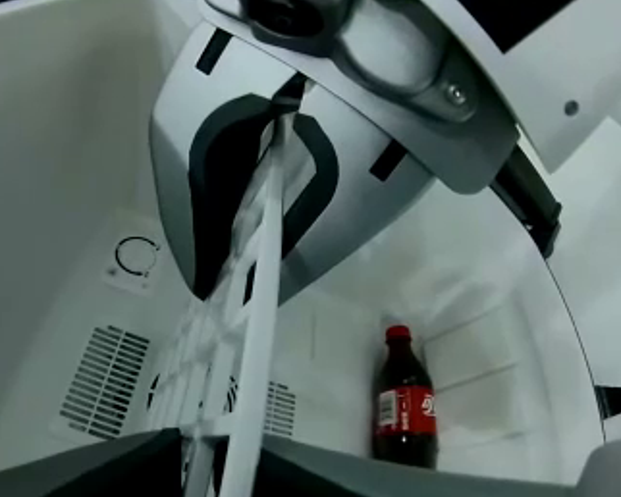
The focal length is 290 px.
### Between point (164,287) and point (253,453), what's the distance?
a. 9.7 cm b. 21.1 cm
b

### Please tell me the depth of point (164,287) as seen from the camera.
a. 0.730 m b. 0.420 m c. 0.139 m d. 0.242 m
d

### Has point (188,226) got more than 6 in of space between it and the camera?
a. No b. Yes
a

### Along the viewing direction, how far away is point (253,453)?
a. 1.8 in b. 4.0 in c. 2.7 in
c

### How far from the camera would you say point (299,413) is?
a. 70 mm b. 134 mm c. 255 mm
c

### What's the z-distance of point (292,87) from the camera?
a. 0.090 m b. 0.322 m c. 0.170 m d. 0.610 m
a

